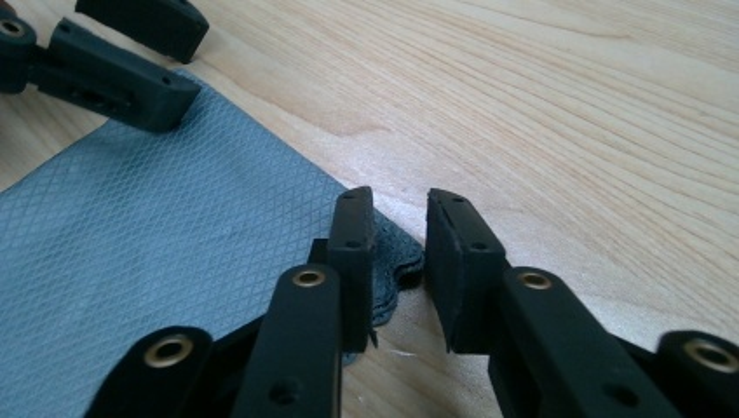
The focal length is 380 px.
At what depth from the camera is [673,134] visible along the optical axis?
0.418 ft

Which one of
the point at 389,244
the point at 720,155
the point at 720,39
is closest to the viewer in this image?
the point at 389,244

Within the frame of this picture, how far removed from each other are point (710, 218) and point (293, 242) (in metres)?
0.123

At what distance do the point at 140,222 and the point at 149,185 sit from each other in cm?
1.4

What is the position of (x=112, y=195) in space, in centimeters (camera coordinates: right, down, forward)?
(-8.7, -0.4, 12.8)

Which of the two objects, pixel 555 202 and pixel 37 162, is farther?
pixel 37 162

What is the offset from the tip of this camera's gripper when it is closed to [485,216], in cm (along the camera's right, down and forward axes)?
(2.7, -0.4, 0.4)

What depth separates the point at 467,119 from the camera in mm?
136

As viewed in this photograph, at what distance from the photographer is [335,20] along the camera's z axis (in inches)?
6.60

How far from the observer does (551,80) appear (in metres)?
0.142

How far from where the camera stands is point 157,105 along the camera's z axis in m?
0.125

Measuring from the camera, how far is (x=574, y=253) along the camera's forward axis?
0.110 meters

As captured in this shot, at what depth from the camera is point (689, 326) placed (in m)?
0.098

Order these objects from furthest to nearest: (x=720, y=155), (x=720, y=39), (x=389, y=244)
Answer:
(x=720, y=39), (x=720, y=155), (x=389, y=244)

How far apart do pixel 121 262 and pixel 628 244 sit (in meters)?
0.153

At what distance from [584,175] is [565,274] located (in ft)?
0.118

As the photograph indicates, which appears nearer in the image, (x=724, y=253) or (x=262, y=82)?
(x=724, y=253)

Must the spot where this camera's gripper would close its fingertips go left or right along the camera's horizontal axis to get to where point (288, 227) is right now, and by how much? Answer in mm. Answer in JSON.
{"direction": "left", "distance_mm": 31}

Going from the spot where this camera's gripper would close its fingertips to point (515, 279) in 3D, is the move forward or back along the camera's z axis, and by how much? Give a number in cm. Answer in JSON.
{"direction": "back", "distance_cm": 4.6}

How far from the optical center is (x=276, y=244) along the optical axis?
103 millimetres

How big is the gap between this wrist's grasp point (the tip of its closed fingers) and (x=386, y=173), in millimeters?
24

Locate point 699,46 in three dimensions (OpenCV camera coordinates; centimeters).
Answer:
(12.9, -6.3, 14.6)

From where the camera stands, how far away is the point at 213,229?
12.0 cm

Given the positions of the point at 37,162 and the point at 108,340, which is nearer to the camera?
the point at 108,340

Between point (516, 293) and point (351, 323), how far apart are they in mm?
31

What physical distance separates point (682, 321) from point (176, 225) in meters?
0.148

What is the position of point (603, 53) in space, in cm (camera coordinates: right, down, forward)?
(9.2, -6.1, 14.8)
